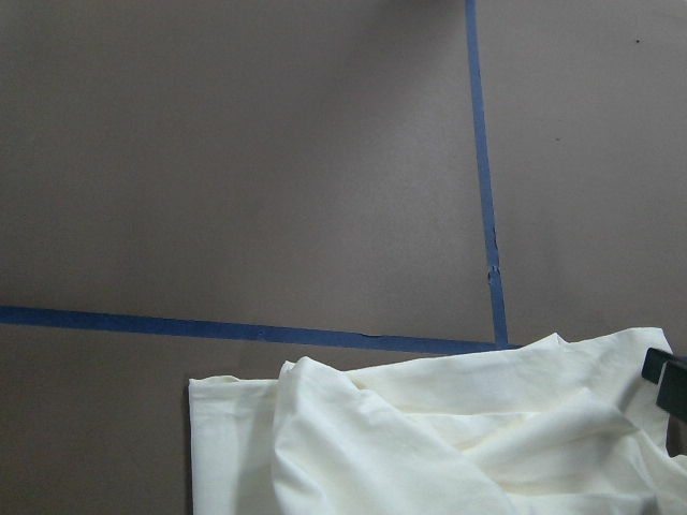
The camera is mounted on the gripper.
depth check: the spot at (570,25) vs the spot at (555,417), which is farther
The spot at (570,25)

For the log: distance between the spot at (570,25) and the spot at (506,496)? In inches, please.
17.1 inches

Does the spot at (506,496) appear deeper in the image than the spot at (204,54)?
No

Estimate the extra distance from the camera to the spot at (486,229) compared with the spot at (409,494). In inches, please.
4.6 inches

